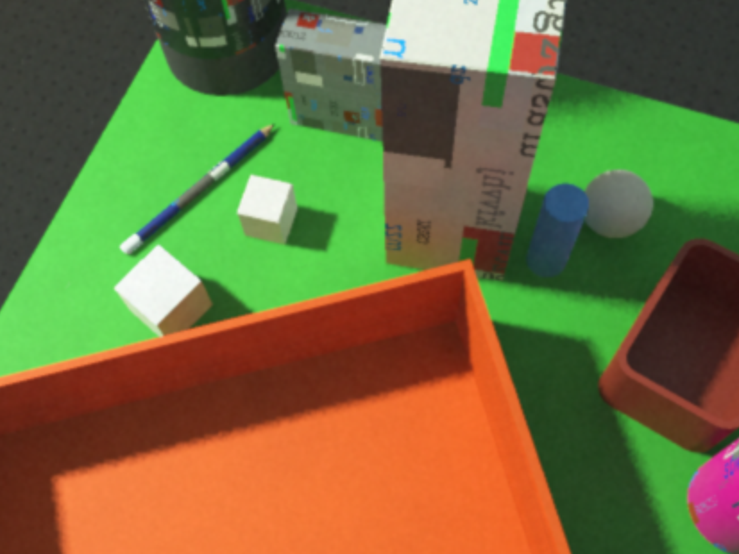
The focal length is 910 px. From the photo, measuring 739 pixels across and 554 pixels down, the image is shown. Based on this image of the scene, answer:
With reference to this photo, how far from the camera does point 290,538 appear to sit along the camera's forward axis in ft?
1.607

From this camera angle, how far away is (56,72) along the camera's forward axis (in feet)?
5.676

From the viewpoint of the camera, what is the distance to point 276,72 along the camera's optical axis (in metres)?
0.620

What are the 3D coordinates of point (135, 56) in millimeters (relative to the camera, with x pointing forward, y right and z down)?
(1739, -450, -425)

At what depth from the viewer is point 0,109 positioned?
5.573 feet

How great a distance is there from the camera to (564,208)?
1.607ft

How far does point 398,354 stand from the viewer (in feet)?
1.744

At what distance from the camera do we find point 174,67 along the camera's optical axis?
60.4 cm

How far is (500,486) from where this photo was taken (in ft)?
1.637

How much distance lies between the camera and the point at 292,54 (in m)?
0.532
